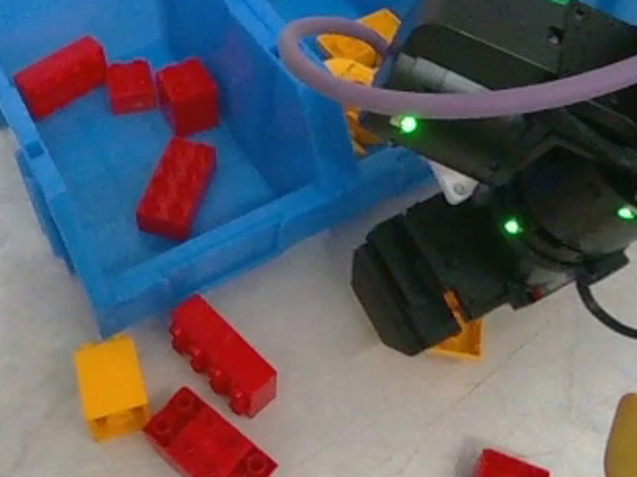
Query: Is the red lego @ (219, 351) narrow enough for a parallel gripper with a 12 mm stroke? Format: JSON
Result: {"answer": false}
Query: Which direction must the red lego @ (219, 351) be moved, horizontally, to be centred in the photograph? Format: JSON
Result: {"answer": "right"}
